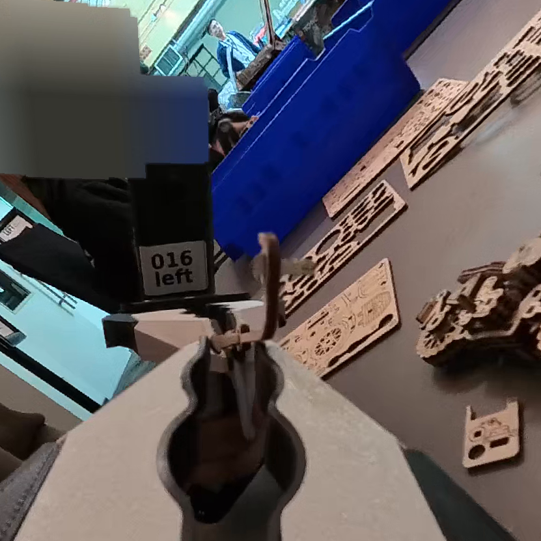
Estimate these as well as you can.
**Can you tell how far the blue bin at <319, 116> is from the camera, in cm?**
64.4 cm.

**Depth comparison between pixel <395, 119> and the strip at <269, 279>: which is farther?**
Pixel <395, 119>.

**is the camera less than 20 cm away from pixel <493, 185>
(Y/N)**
N.

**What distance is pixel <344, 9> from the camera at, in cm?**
108.9 cm.

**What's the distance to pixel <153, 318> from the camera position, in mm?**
220 mm.

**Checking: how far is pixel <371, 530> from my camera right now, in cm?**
7.2 cm.

